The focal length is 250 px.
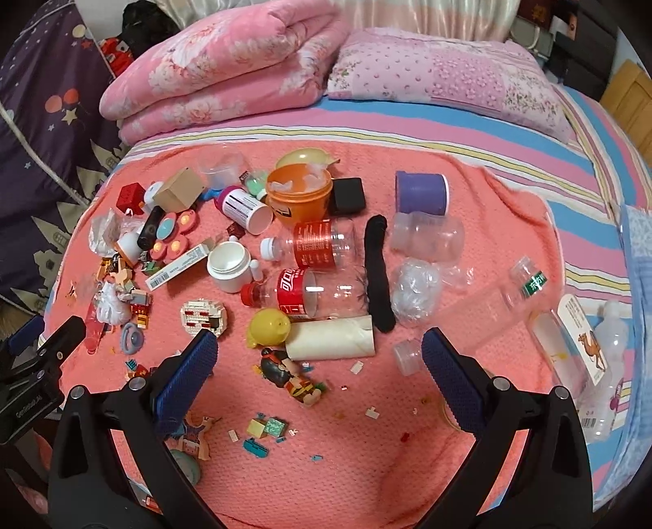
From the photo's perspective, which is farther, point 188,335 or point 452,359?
point 188,335

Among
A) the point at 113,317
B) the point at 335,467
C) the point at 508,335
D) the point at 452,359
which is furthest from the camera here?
the point at 113,317

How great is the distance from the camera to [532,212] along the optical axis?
32.4cm

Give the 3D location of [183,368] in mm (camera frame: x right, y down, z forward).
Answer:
(-52, 40, 79)

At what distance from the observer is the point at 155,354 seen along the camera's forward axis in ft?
1.058

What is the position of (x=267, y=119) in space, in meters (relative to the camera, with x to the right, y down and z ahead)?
(-0.133, -0.348, 0.536)

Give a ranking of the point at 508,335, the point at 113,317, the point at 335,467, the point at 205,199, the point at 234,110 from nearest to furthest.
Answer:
the point at 335,467 < the point at 508,335 < the point at 113,317 < the point at 205,199 < the point at 234,110

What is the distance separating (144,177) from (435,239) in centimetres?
69.6

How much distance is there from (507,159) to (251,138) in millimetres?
575

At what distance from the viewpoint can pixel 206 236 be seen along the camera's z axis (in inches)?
16.25

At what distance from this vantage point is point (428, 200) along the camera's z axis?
31.9 cm

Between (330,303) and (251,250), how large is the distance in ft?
0.540

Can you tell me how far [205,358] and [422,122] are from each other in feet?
1.912

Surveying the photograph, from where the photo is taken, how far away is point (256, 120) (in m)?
0.542

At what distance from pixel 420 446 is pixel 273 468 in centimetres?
18.1

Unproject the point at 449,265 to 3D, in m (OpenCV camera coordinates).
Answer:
(0.165, 0.004, 0.299)

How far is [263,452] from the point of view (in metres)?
0.236

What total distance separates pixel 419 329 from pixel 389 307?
51mm

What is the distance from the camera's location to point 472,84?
1.341ft

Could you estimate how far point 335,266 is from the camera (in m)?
0.307

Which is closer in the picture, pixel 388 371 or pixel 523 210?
pixel 388 371

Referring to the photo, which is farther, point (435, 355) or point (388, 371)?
point (388, 371)

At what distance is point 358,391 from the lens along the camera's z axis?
0.897 ft
